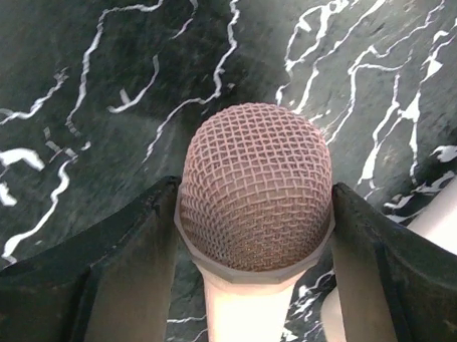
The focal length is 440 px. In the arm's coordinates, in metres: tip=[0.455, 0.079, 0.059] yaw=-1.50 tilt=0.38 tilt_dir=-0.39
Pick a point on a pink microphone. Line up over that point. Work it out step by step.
Pink microphone: at (252, 217)
Where the gripper would land: (254, 188)
Gap right in the image ≈ -0.005 m
Gap up in the image ≈ 0.013 m, after correcting for the viewing angle (in raw pixels, the point is below the landing spot)
Image right, in the arm's axes = (cos(yaw), sin(yaw)) = (cos(-1.50), sin(-1.50)) = (0.071, -0.997)
Image up, in the arm's axes = (-sin(yaw), cos(yaw)) = (0.997, 0.071)
Move = gap right · image right + gap up · image up = -0.005 · (0.071, -0.997) + 0.013 · (0.997, 0.071) = (0.013, 0.006) m
New position = tip + move = (0.455, 0.079) + (0.013, 0.006) = (0.468, 0.085) m
Distance to move = √(0.013² + 0.006²) = 0.014 m
Already lined up (within 0.02 m)? 0.014 < 0.02, so yes
